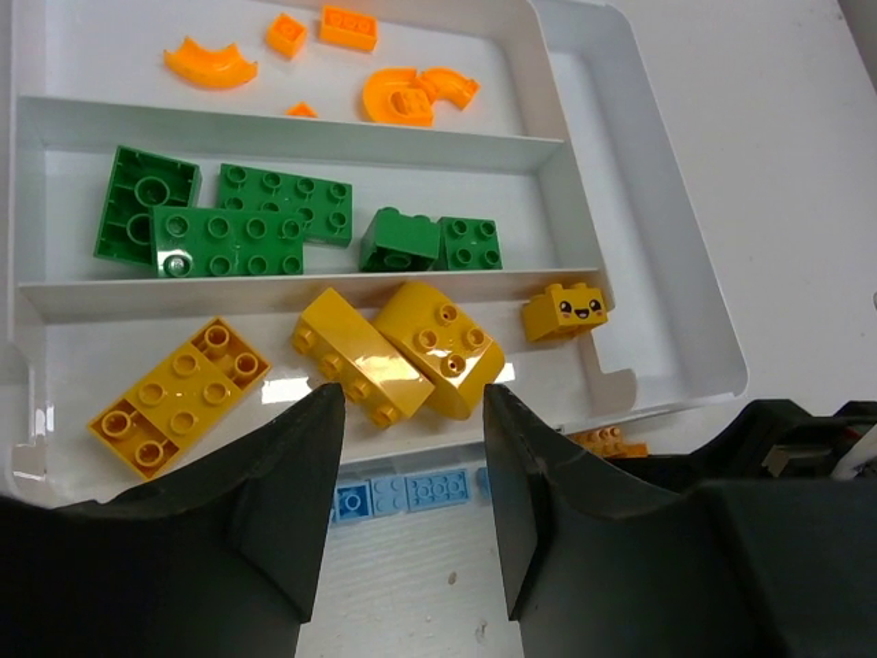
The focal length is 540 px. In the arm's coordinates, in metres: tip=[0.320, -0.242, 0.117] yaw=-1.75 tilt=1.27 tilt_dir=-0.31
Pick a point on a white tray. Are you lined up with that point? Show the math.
White tray: at (672, 315)
Spot straight below the gripper: (340, 450)
Offset right in the picture ~ 0.207 m
Offset up in the picture ~ 0.093 m
Picture right, in the arm's axes = (cos(yaw), sin(yaw)) = (cos(-1.75), sin(-1.75)) = (-0.178, -0.984)
Picture up, in the arm's axes = (-sin(yaw), cos(yaw)) = (0.984, -0.178)
Move = offset right * picture right + offset up * picture up = 0.207 * (-0.178, -0.984) + 0.093 * (0.984, -0.178) = (0.055, -0.220) m
Target = tip + move = (0.320, -0.242) + (0.055, -0.220) = (0.375, -0.462) m
Length of the move = sqrt(0.055**2 + (-0.220)**2) = 0.227 m
Lined up (within 0.02 m)? 0.227 >= 0.02, so no
